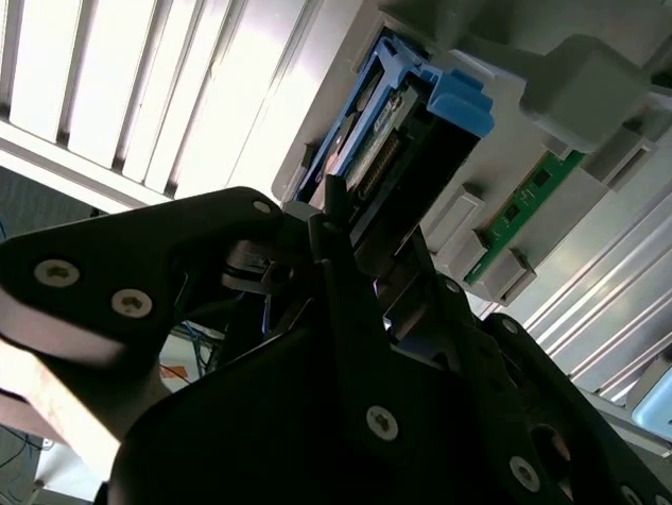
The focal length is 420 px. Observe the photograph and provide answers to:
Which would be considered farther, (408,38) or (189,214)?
(408,38)

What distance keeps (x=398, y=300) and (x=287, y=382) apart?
0.07 meters

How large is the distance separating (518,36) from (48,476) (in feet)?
7.62

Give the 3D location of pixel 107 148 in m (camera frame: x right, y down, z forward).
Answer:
(-0.163, -0.075, 0.298)

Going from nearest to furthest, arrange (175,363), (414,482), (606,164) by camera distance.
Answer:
(414,482)
(606,164)
(175,363)

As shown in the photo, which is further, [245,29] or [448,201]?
[448,201]

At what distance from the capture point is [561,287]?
0.35 m

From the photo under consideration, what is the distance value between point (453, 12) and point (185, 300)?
23.3 centimetres

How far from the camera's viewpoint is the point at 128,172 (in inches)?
12.09

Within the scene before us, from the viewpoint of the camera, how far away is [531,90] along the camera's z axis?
14.3 centimetres

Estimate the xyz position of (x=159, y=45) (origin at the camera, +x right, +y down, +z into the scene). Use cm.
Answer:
(-11.1, -13.1, 26.1)

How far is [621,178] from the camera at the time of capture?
0.27 meters

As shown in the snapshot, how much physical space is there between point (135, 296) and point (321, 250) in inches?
1.79

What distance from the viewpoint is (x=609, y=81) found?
0.13 metres

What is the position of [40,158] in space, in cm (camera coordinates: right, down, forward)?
(-21.7, -6.9, 30.4)

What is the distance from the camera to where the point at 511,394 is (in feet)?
0.28

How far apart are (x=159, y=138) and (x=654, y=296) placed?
412 mm

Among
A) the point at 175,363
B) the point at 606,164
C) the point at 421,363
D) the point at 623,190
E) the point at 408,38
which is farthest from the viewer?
the point at 175,363

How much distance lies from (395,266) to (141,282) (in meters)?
0.08

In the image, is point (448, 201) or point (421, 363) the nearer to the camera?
point (421, 363)

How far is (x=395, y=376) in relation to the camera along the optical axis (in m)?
0.08

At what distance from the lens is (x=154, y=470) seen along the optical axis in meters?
0.05

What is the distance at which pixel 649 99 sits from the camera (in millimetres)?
262
